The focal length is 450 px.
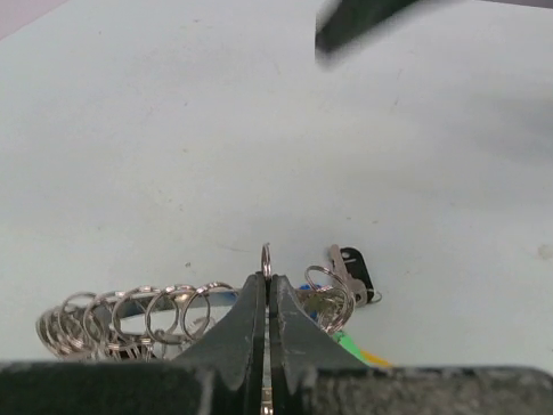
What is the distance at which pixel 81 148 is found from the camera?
435mm

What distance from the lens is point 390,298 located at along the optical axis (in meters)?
0.299

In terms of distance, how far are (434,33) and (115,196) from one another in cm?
42.6

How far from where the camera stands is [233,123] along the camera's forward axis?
1.473 feet

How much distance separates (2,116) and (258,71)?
284mm

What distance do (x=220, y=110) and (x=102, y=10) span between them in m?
0.335

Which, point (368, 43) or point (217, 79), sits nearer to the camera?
point (217, 79)

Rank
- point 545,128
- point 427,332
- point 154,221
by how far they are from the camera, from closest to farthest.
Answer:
point 427,332, point 154,221, point 545,128

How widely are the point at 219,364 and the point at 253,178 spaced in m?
0.322

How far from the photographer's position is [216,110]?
46.7cm

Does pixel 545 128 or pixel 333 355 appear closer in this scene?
pixel 333 355

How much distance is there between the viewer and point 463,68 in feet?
1.627

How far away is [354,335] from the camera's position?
0.920 feet

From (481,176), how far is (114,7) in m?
0.573

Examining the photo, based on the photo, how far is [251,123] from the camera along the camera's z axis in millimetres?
447

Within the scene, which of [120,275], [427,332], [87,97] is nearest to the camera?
[427,332]

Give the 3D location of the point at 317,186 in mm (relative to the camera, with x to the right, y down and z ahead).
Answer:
(35, -18, 380)

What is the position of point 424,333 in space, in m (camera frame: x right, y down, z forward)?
(0.094, 0.080, 0.279)

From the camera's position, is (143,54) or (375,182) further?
(143,54)

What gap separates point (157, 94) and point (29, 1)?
30.9cm

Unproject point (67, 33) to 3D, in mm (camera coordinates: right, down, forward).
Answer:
(-285, -238, 614)

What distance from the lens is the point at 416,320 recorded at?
0.937 feet

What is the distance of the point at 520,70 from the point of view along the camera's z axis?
489mm
